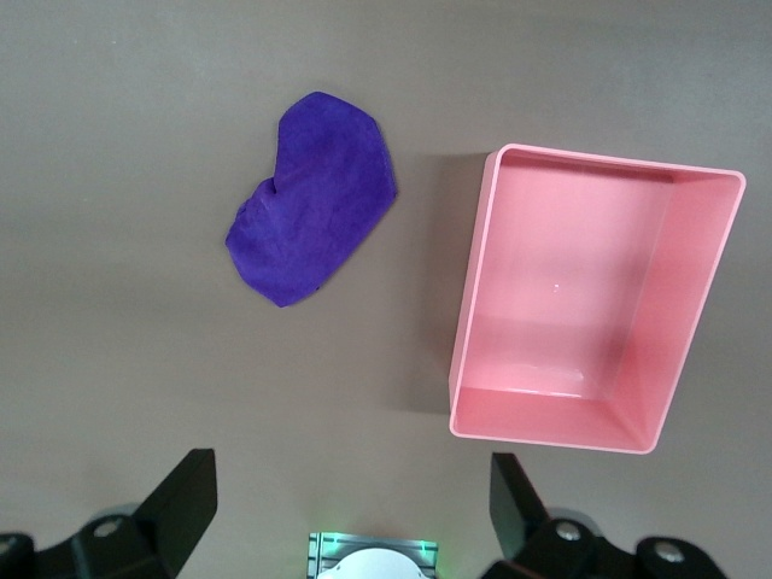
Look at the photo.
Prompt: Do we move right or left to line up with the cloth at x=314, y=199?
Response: Easy: left.

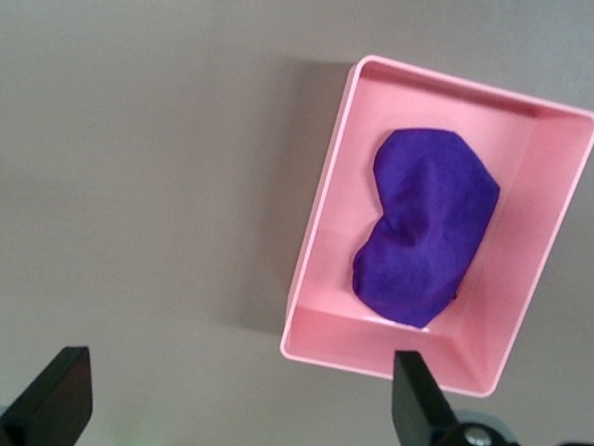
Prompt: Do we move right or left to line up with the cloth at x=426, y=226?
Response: Easy: right.

